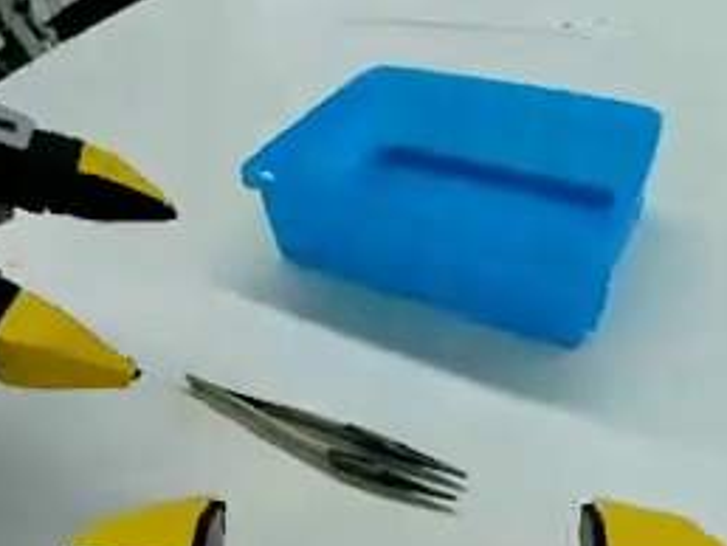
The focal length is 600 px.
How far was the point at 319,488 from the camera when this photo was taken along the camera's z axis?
0.20 m

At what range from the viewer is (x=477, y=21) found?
50.9 centimetres

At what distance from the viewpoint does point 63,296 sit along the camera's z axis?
0.986 ft

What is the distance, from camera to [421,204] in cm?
30.5

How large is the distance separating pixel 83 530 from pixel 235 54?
46.2 cm

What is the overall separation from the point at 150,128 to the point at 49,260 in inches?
6.23

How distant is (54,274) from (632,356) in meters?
0.30

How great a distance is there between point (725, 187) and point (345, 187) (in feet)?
0.70

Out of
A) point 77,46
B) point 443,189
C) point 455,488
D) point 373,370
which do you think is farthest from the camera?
point 77,46

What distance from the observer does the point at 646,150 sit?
23.2 centimetres

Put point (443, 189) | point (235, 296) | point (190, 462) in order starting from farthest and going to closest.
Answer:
point (443, 189) > point (235, 296) > point (190, 462)

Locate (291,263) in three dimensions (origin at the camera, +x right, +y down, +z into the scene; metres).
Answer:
(-0.036, -0.005, 0.293)

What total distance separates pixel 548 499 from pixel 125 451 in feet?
0.53

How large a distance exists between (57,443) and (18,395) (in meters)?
0.04

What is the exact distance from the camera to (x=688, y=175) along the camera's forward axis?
0.29 metres

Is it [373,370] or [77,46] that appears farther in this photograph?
[77,46]

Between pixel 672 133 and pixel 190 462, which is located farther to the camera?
pixel 672 133

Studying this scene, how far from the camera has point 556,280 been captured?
8.01 inches

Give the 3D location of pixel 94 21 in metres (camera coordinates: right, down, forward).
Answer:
(-1.032, -0.923, 1.936)

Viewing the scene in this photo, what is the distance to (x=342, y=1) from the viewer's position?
0.62 m

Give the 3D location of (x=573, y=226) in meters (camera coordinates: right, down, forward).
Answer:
(0.101, -0.021, 0.275)

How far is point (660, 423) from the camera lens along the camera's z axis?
192 mm

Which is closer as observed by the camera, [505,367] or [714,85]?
[505,367]
